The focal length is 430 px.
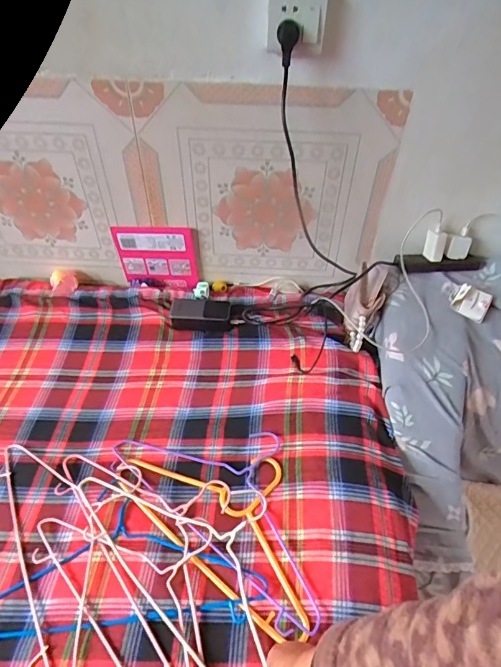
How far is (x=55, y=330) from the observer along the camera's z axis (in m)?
0.936

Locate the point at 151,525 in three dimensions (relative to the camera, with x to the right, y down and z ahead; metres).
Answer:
(-0.156, 0.304, 0.680)

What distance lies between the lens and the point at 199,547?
2.138 ft

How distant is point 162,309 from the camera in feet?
3.144

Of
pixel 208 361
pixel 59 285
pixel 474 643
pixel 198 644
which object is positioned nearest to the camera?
pixel 474 643

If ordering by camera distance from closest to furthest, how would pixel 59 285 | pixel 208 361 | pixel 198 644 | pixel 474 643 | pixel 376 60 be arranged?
pixel 474 643 → pixel 198 644 → pixel 376 60 → pixel 208 361 → pixel 59 285

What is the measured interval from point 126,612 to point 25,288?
0.739 metres

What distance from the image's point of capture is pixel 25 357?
0.902 m

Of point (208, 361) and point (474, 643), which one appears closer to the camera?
point (474, 643)

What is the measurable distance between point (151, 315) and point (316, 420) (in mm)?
424

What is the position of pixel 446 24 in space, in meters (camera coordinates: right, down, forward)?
(0.210, -0.331, 0.461)

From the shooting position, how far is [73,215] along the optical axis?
3.035ft

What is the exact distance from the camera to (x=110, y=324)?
3.073 ft

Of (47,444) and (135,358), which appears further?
(135,358)

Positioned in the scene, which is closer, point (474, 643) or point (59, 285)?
point (474, 643)

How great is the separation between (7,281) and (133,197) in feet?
1.287

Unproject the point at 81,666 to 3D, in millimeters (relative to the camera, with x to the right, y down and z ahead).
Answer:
(-219, 431, 557)

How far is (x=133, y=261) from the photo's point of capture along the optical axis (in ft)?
3.263

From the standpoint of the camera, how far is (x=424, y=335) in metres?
0.795

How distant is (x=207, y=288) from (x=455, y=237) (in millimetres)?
534

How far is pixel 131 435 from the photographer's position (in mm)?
783

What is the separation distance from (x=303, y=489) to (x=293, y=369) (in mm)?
244

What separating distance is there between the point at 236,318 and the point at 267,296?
109 mm
